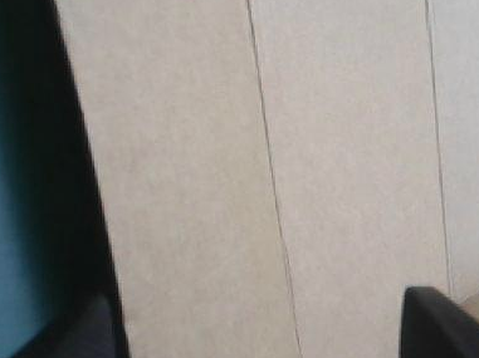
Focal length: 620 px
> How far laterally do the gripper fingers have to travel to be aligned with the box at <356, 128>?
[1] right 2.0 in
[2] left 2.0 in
1
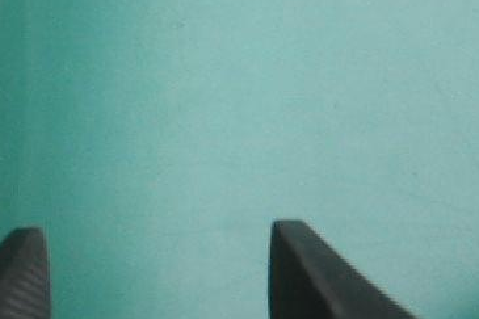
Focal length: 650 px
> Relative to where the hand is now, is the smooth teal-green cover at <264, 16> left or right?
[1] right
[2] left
1
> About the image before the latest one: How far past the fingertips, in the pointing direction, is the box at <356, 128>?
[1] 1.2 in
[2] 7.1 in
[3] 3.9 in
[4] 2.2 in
2
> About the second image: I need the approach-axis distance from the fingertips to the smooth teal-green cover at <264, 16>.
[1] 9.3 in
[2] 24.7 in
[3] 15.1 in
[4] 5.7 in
1
